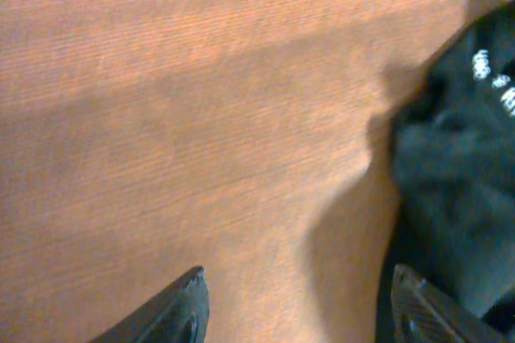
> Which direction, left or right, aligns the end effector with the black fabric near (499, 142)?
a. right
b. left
a
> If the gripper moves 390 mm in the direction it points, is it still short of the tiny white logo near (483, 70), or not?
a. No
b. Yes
a
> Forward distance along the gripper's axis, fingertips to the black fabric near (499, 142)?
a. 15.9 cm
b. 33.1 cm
a
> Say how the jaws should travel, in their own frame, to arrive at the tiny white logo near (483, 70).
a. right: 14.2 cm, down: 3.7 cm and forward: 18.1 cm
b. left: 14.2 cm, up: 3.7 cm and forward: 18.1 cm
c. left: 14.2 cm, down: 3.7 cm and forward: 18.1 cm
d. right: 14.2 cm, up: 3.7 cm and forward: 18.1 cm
d
